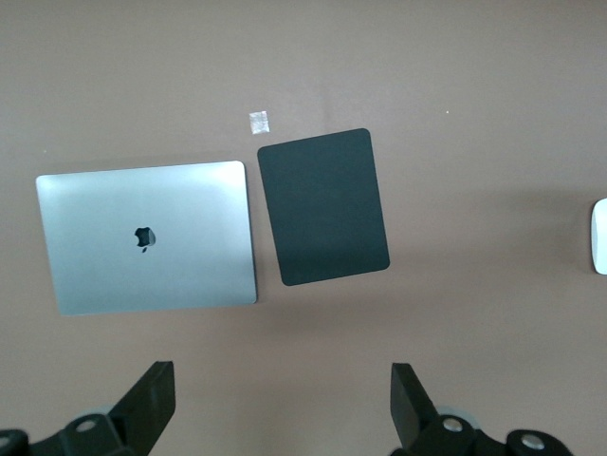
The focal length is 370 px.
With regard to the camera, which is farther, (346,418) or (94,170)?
(346,418)

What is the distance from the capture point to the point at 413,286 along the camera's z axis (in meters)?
0.550

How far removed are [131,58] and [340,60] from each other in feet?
0.960

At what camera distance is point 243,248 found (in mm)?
534

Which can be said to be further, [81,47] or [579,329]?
[579,329]

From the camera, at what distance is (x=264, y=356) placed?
569 mm

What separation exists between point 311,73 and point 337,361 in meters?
0.426

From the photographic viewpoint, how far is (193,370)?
1.881 feet

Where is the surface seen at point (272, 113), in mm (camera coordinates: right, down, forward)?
(-48, -167, 518)

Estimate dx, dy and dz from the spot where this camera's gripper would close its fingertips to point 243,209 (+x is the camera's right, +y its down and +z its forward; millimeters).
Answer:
(-80, -95, 362)

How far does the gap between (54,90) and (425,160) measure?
21.12 inches

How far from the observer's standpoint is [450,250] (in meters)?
0.542

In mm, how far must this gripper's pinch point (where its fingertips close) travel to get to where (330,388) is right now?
451

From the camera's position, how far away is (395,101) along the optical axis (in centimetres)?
51.3

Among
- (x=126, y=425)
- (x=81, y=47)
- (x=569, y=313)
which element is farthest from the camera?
(x=569, y=313)

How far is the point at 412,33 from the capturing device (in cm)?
50.0

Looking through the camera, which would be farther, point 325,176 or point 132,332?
point 132,332

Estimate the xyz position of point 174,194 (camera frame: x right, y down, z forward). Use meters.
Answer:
(-0.189, -0.054, 0.525)

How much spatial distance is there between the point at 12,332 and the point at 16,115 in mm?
329

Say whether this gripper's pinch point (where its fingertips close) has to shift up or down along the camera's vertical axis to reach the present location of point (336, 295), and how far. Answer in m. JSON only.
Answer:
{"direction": "down", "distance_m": 0.033}

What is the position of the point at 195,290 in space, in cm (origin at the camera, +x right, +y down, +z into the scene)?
(-16.4, 8.6, 54.4)

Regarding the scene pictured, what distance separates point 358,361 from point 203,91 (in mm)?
460

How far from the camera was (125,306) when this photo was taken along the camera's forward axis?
0.550 metres

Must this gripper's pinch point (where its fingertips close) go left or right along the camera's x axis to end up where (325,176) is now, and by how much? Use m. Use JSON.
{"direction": "right", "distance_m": 0.038}

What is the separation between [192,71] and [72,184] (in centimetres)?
23.6

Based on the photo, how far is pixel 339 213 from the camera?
536 mm

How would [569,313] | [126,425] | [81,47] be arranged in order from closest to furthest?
[126,425] < [81,47] < [569,313]
